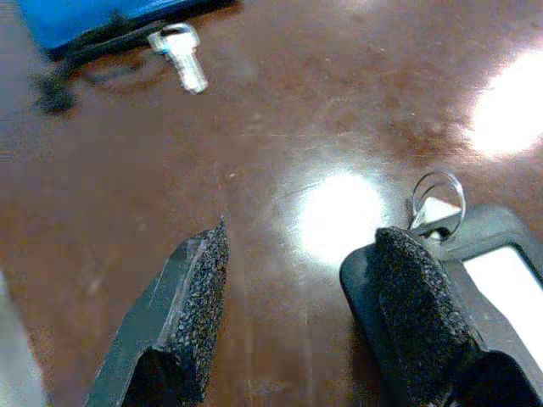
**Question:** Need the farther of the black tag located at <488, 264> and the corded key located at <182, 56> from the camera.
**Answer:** The corded key

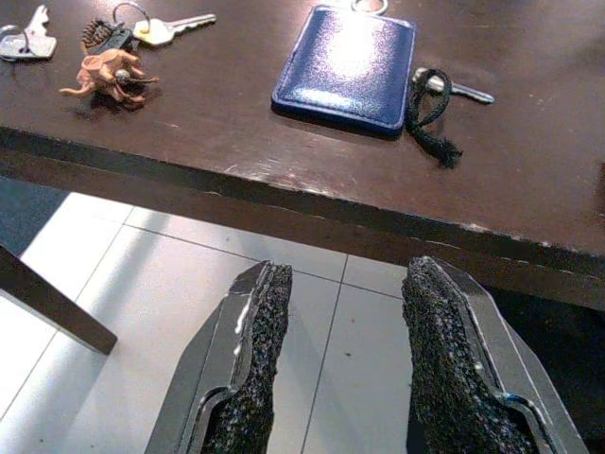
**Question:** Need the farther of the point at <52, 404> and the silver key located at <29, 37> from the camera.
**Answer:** The point at <52, 404>

